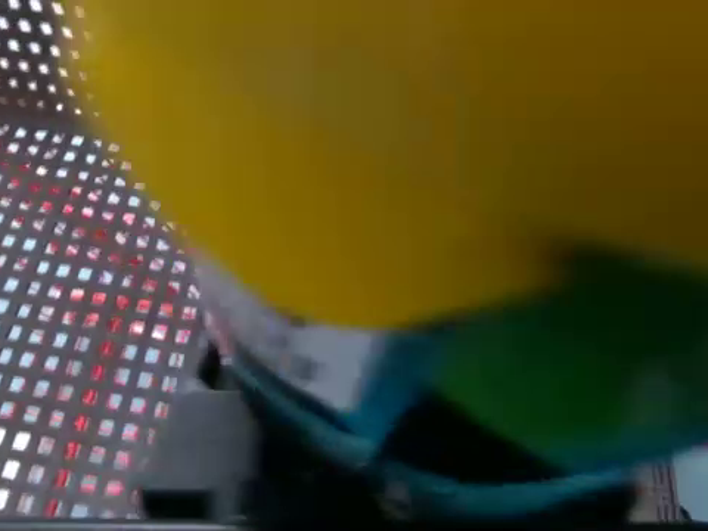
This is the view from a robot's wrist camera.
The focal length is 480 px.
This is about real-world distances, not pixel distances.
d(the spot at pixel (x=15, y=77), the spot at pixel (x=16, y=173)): 2in.
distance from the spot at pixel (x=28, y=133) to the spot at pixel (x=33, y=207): 2in.
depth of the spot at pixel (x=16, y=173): 9in.
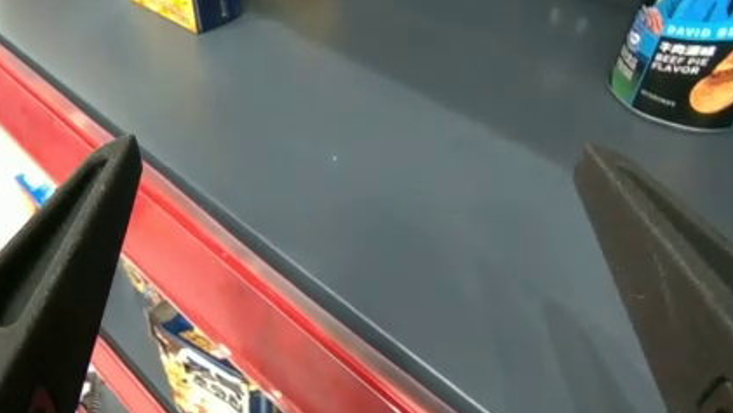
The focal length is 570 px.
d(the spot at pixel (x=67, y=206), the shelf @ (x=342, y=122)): 7in.
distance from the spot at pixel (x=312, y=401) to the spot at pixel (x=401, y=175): 4in.
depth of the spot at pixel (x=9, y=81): 12in.
